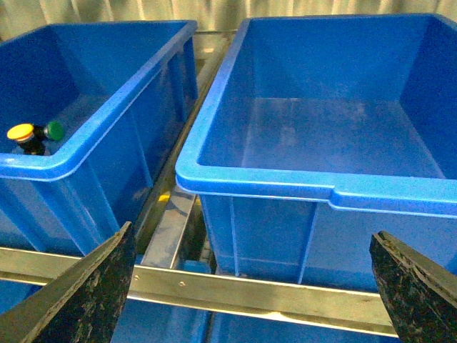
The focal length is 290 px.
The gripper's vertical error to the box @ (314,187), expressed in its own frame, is 3.6 cm down.
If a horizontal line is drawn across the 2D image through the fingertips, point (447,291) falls below it.
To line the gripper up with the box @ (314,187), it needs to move 5.2 cm right.
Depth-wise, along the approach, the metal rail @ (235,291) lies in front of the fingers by 13.5 cm.
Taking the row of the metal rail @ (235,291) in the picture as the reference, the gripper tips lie above it.
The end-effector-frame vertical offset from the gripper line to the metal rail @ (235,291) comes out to 20.6 cm down.
